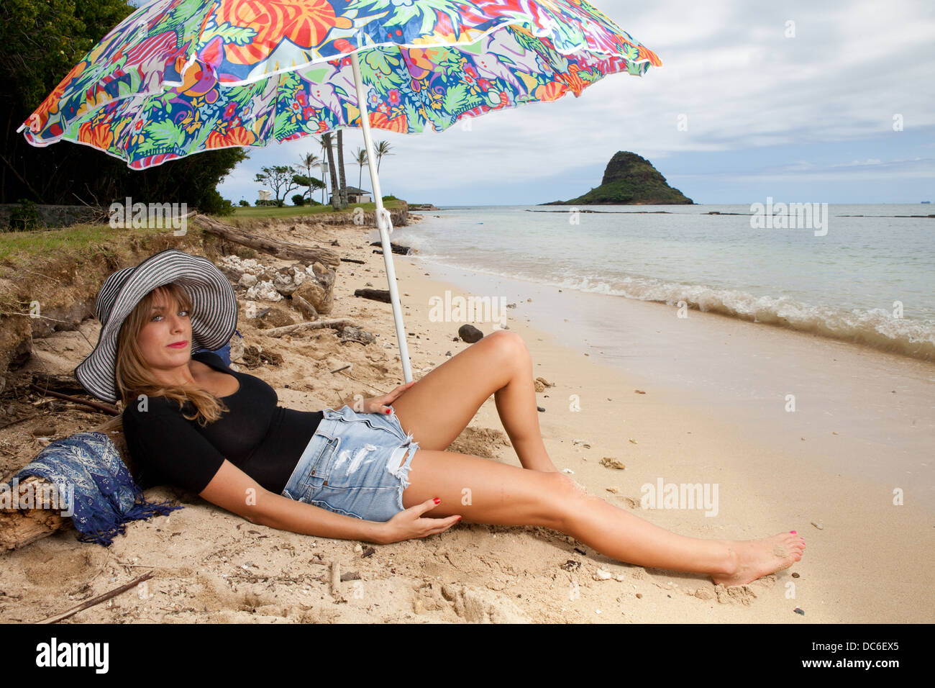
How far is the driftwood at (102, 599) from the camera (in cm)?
190.6
